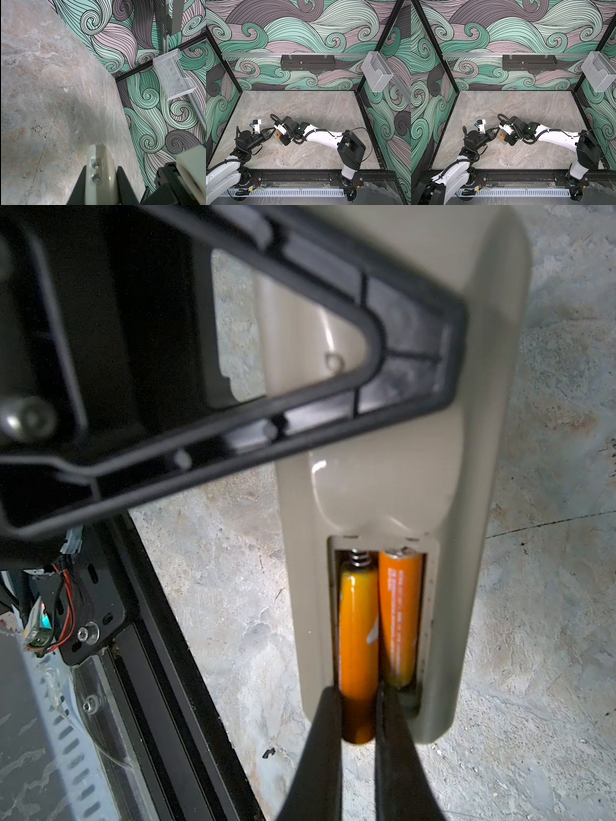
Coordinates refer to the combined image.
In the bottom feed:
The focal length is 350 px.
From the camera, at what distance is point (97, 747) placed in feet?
0.92

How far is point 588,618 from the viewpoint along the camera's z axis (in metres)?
0.16

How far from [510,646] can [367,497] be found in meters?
0.16

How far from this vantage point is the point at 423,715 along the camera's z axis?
0.320 ft

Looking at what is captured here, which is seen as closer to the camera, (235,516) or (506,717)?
(506,717)

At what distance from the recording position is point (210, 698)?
251 millimetres

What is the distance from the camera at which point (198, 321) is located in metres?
0.09

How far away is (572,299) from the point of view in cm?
17.4

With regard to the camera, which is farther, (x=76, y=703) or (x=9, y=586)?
(x=9, y=586)

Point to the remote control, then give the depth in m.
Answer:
[389, 460], 0.065 m

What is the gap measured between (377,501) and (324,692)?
0.05m

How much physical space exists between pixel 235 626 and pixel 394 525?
19.9 centimetres

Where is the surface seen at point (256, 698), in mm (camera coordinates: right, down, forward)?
(-31, 112, 234)

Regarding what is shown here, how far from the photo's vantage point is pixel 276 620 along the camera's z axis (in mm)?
233

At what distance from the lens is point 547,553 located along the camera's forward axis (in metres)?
0.17

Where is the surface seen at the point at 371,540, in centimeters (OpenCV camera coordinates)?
(1.4, 0.6, 7.5)

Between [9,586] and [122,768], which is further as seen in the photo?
[9,586]

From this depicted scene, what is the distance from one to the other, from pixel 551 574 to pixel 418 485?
15.2 centimetres
